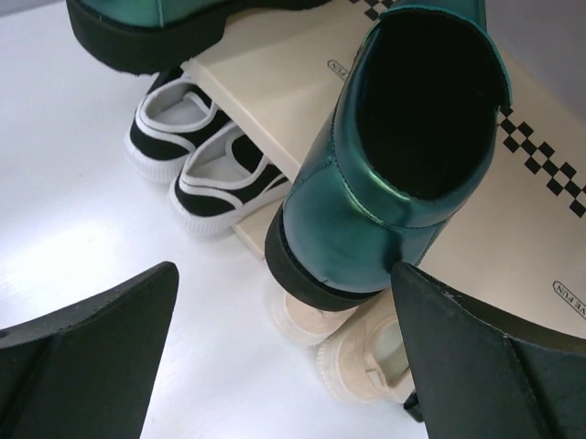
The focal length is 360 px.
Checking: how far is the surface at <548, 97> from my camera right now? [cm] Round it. 32 cm
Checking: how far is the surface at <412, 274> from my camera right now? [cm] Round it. 13 cm
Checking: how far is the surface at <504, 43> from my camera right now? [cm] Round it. 33 cm
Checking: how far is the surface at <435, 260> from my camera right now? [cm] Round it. 24 cm
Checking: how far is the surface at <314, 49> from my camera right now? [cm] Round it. 28 cm
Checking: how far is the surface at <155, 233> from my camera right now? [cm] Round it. 43 cm
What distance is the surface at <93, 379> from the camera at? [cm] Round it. 8 cm
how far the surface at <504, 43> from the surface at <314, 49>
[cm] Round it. 19 cm
